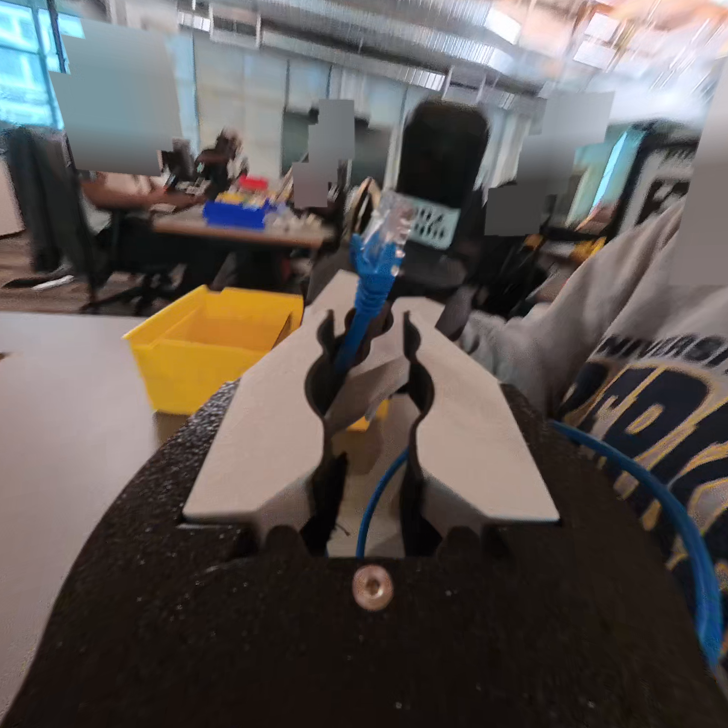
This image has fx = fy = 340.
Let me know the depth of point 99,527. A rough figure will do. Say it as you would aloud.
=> Six centimetres
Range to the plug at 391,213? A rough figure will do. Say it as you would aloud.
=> Ten centimetres
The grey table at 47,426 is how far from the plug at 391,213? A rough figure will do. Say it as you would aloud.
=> Forty-six centimetres
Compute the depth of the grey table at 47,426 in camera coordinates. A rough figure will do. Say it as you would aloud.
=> Thirty-eight centimetres
